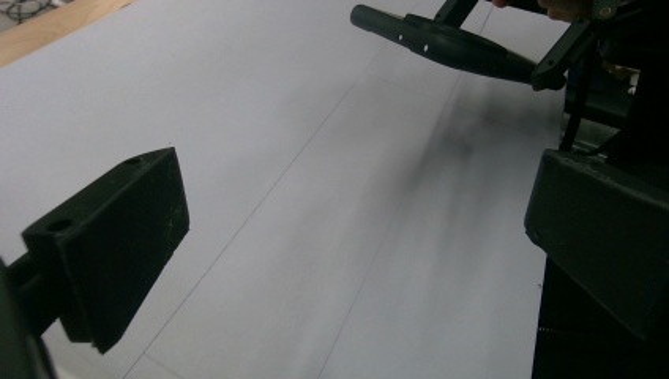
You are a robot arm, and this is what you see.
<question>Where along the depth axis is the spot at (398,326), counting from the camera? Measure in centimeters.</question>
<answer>20.8 cm</answer>
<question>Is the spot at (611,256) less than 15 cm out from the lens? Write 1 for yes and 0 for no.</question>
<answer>1</answer>
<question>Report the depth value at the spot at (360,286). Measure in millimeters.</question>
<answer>222 mm</answer>
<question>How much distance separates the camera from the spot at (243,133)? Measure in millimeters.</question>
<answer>296 mm</answer>
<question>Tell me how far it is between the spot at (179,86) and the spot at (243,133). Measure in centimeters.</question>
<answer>9.3 cm</answer>
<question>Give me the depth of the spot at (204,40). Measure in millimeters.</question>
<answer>378 mm</answer>
